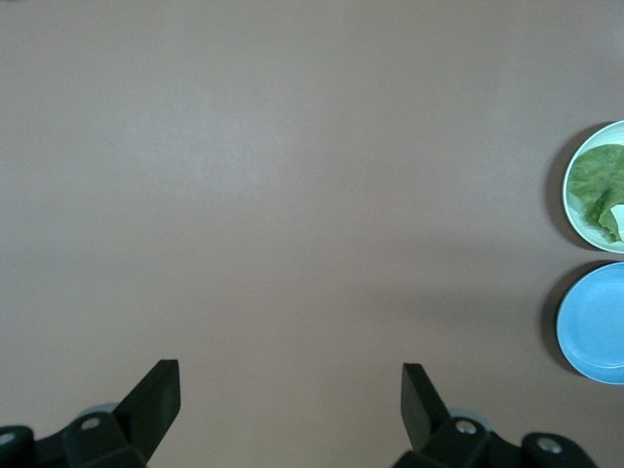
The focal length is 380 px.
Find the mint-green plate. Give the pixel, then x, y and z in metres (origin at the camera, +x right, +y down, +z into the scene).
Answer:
(576,210), at (0.404, -0.044, 0.579)

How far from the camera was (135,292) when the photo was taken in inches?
25.11

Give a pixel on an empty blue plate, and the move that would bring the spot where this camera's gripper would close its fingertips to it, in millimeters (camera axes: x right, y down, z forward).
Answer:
(595, 322), offset (461, 73, 438)

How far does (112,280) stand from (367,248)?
43.1 centimetres

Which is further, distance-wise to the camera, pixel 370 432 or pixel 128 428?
pixel 370 432

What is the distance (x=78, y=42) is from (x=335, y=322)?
606mm

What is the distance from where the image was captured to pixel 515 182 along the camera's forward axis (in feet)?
1.918

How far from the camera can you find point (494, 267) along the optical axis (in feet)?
1.978

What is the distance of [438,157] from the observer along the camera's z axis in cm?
58.5

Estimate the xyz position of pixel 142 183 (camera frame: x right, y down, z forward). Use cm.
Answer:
(-28.1, -8.9, 61.3)

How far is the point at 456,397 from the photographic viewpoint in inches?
24.93

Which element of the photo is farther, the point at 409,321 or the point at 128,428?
the point at 409,321

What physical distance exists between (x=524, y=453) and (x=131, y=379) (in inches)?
27.68

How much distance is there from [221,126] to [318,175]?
171 mm

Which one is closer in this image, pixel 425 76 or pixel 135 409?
pixel 135 409

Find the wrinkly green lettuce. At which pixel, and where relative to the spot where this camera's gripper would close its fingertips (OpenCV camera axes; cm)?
(597, 190), offset (44.1, -13.5, 40.8)

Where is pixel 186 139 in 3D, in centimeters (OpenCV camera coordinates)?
(-20.5, -15.7, 60.1)

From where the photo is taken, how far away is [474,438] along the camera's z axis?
100 millimetres

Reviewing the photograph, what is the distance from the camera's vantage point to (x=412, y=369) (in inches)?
5.58

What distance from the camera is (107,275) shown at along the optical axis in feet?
2.088
